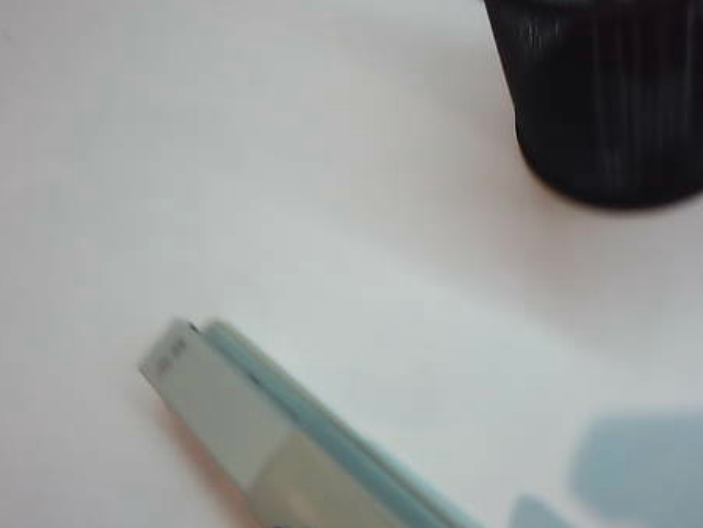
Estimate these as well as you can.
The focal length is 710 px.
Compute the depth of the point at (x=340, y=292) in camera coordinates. 27.1 cm.
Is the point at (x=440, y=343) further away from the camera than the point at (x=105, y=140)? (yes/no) No.
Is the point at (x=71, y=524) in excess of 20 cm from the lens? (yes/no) Yes.
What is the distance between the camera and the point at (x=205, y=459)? 26.5 cm.
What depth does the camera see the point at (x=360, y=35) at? 31.7 cm.
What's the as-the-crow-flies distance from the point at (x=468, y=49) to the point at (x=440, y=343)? 12.4 cm.
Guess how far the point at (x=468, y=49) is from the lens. 29.1 cm.
